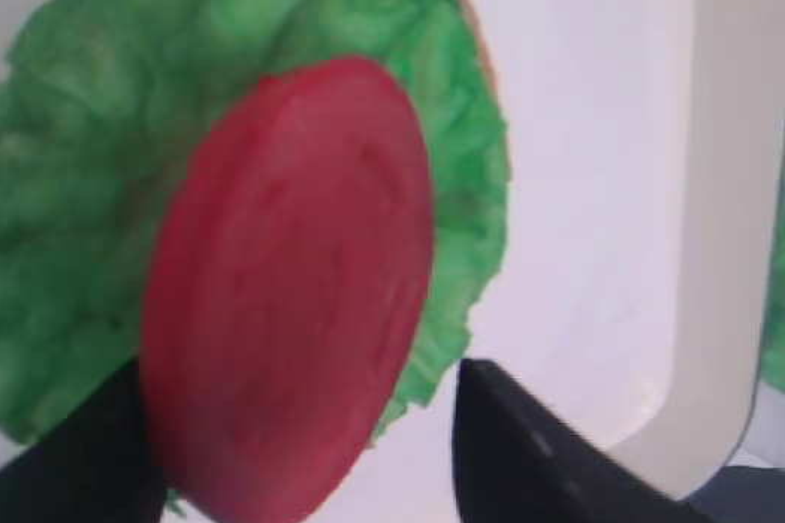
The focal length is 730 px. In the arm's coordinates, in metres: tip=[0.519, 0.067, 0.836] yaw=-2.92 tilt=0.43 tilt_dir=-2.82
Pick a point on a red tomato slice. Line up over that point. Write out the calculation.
Red tomato slice: at (293, 289)
Where the gripper would land: (314, 386)
Error right in the image ≈ -0.005 m
Error up in the image ≈ 0.020 m
Image right, in the arm's axes = (cos(yaw), sin(yaw)) = (cos(-2.92), sin(-2.92)) = (-0.976, -0.220)
Image up, in the arm's axes = (-sin(yaw), cos(yaw)) = (0.220, -0.976)
Move = error right × image right + error up × image up = -0.005 × (-0.976, -0.220) + 0.020 × (0.220, -0.976) = (0.009, -0.018) m
New position = tip + move = (0.519, 0.067) + (0.009, -0.018) = (0.528, 0.049) m
Length of the move = √(0.009² + (-0.018)²) = 0.02012 m
Lined up already (within 0.02 m)? 0.02012 ≥ 0.02, so no
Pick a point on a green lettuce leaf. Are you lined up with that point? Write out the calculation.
Green lettuce leaf: at (68, 192)
Where the gripper would land: (314, 386)
Error right in the image ≈ -0.032 m
Error up in the image ≈ 0.029 m
Image right, in the arm's axes = (cos(yaw), sin(yaw)) = (cos(-2.92), sin(-2.92)) = (-0.976, -0.220)
Image up, in the arm's axes = (-sin(yaw), cos(yaw)) = (0.220, -0.976)
Move = error right × image right + error up × image up = -0.032 × (-0.976, -0.220) + 0.029 × (0.220, -0.976) = (0.038, -0.021) m
New position = tip + move = (0.519, 0.067) + (0.038, -0.021) = (0.557, 0.046) m
Length of the move = √(0.038² + (-0.021)²) = 0.043 m
Lined up (within 0.02 m)? 0.043 ≥ 0.02, so no
